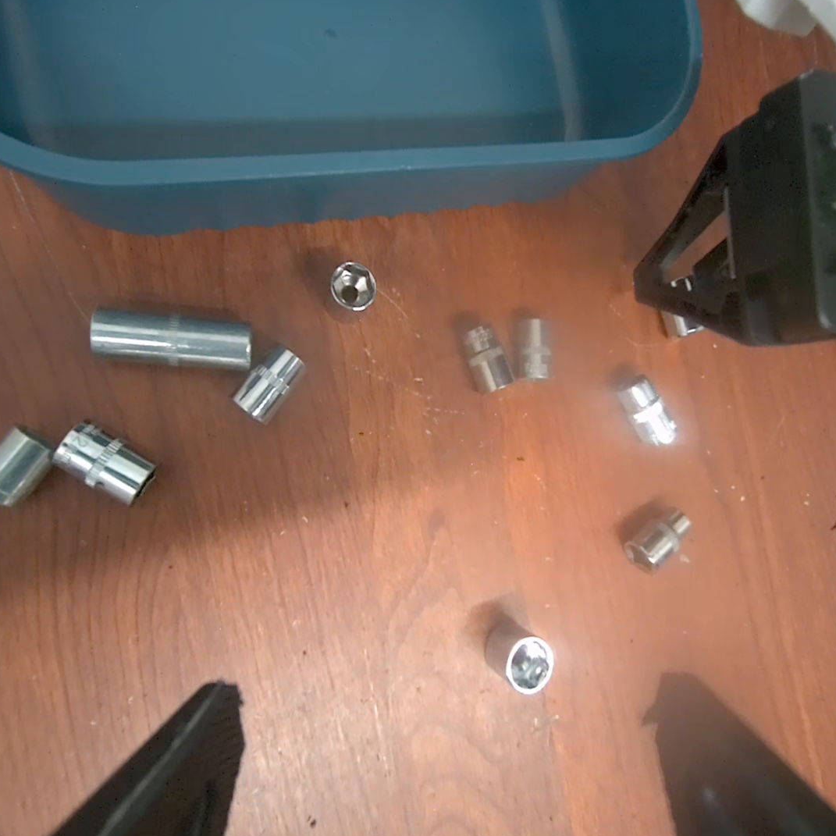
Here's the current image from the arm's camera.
So is the small socket at (92, 453) left of the fingers, or right of them?

Going by the photo, left.

How far ahead of the fingertips, along the gripper's axis, is the small socket at (92, 453)?

3.0 inches from the fingertips.

